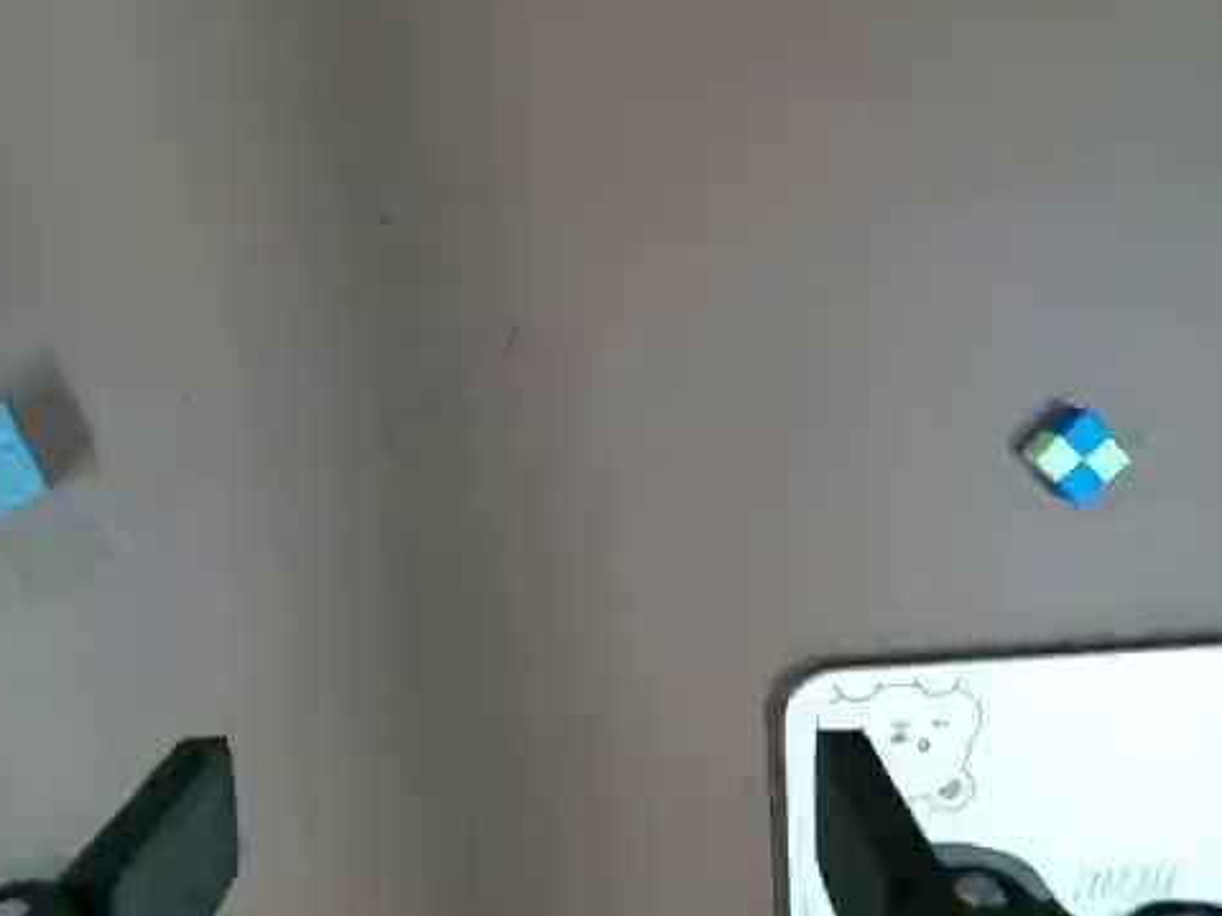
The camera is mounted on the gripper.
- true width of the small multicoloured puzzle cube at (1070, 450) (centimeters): 5.1
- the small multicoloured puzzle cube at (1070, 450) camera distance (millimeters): 565
